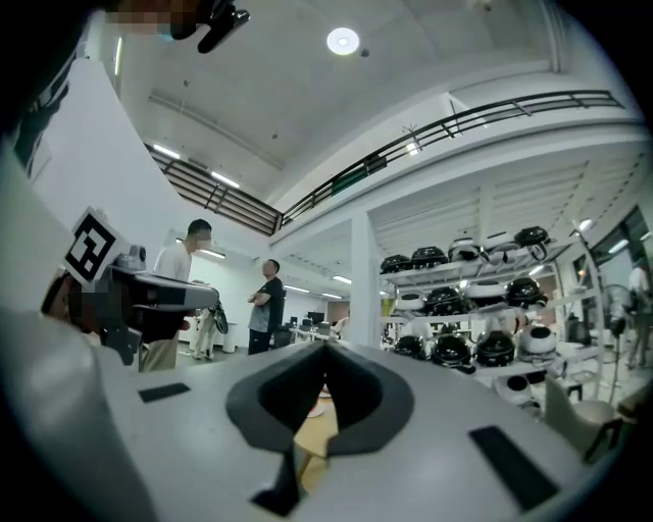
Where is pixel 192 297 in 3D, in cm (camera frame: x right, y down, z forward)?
(-15.8, 3.9, 14.3)

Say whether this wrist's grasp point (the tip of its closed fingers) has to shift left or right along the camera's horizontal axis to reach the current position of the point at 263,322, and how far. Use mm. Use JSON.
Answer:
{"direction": "left", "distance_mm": 676}

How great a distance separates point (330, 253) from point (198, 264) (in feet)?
10.75

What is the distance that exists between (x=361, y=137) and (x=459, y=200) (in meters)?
2.67

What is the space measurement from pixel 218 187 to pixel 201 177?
0.44 m

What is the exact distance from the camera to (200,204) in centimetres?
247.5

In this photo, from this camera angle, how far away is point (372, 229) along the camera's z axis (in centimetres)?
173.5

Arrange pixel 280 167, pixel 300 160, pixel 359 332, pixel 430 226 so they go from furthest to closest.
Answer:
pixel 280 167 > pixel 300 160 > pixel 430 226 > pixel 359 332

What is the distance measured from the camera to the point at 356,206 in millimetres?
1864

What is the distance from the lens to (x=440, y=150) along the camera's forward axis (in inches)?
44.91

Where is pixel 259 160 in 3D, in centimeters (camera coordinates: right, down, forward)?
(-228.0, -343.8, 434.3)

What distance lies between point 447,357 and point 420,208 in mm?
1822

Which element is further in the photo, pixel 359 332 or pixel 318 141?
pixel 318 141

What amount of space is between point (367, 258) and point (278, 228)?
286.2 centimetres

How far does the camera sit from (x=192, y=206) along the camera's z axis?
2347 mm

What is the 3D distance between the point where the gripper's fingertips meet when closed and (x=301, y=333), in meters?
6.22

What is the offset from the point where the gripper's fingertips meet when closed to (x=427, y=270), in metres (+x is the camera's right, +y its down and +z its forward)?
(0.853, 0.009, 1.080)

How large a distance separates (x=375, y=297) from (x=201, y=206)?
350.3 centimetres

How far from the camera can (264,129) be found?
330.9cm

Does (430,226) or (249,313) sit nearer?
(430,226)

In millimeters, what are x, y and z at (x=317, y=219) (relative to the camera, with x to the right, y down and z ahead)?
(-160, -689, 2372)

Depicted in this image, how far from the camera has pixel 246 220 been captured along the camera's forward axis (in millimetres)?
3143

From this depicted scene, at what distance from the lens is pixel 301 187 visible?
4.57 meters

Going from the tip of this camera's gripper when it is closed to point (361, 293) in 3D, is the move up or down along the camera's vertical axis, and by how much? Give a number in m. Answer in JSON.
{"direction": "down", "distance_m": 0.235}

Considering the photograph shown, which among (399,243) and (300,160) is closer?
(399,243)

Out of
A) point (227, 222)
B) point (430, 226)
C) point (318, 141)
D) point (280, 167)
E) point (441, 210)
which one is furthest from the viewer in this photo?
point (280, 167)

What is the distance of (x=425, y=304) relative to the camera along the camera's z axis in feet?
3.97
